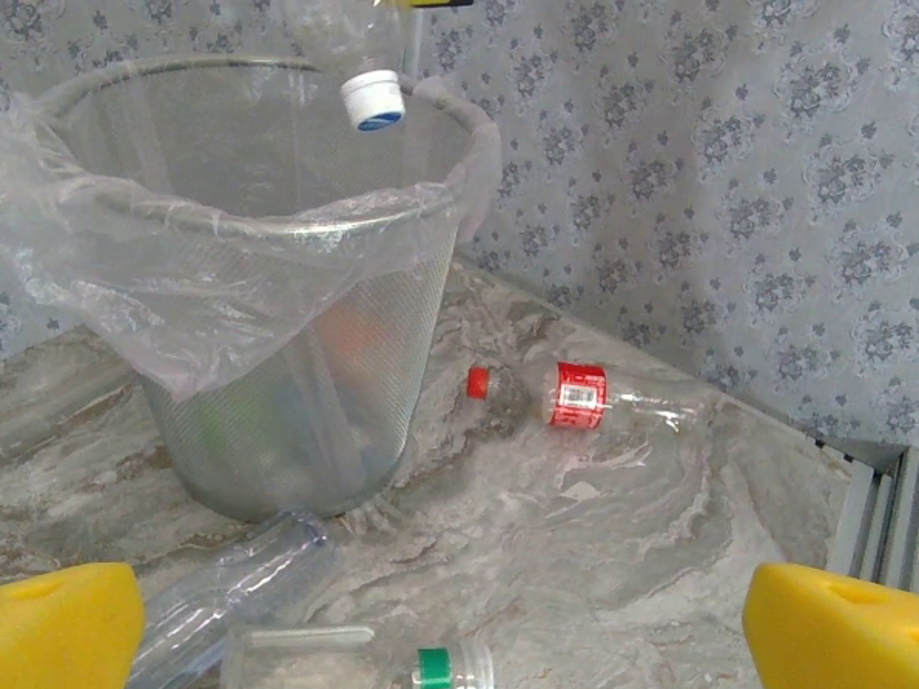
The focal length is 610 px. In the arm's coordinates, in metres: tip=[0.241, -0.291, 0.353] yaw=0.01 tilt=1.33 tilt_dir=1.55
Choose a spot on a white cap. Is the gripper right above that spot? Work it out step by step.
White cap: at (372, 93)
Going straight down, the gripper lands: below the picture
Gap right in the picture ≈ -0.035 m
Gap up in the picture ≈ 0.297 m
Picture right, in the arm's axes = (cos(yaw), sin(yaw)) = (cos(0.01), sin(0.01)) = (1.000, 0.010)
Picture up, in the arm's axes = (-sin(yaw), cos(yaw)) = (-0.010, 1.000)
Move = gap right × picture right + gap up × picture up = -0.035 × (1.000, 0.010) + 0.297 × (-0.010, 1.000) = (-0.038, 0.297) m
Target = tip + move = (0.241, -0.291) + (-0.038, 0.297) = (0.203, 0.006) m
Distance to move = √((-0.038)² + 0.297²) = 0.299 m
Lined up (within 0.02 m)? 0.299 ≥ 0.02, so no
